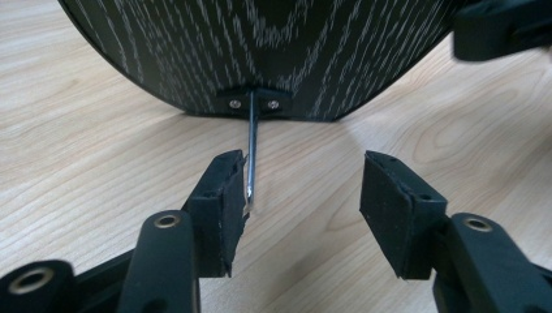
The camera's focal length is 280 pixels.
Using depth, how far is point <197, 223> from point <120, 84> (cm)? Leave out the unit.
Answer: 20.3
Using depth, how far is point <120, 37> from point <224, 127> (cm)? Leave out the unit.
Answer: 7.9
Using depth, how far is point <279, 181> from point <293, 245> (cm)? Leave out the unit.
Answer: 3.9
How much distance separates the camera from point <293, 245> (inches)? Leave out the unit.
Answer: 5.5
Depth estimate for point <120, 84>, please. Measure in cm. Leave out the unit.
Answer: 22.8
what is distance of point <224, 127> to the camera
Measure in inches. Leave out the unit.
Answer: 7.7
